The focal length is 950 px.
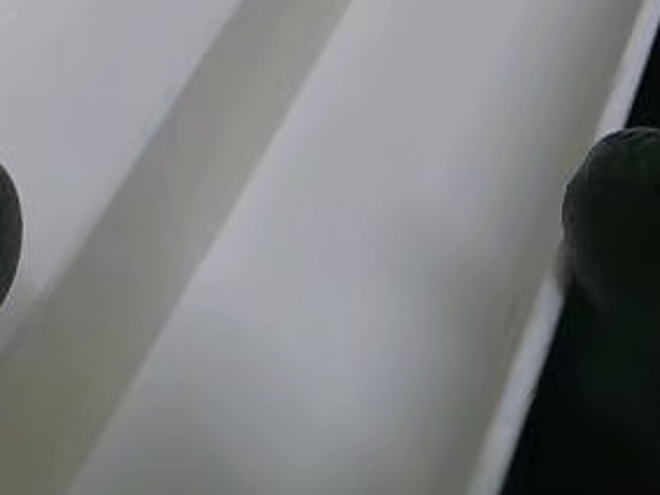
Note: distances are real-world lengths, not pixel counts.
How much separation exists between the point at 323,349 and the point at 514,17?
6.4cm

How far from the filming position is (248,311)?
5.37 inches

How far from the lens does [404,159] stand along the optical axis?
14.6 cm

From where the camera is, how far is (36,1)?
0.162m

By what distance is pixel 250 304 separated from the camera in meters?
0.137

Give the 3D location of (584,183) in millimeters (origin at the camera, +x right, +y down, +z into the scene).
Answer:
(26, -7, 104)

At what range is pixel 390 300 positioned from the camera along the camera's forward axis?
0.135m

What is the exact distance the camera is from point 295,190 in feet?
0.476

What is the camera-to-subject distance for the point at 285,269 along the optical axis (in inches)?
5.47

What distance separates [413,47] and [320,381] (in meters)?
0.058

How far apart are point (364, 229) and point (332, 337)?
0.017 metres

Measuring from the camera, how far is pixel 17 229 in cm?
10.1

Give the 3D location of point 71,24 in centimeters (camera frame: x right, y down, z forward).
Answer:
(-4.5, -3.9, 16.0)

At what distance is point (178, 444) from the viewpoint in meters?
0.128

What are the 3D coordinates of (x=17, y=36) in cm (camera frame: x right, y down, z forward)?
(-5.5, -3.7, 15.8)
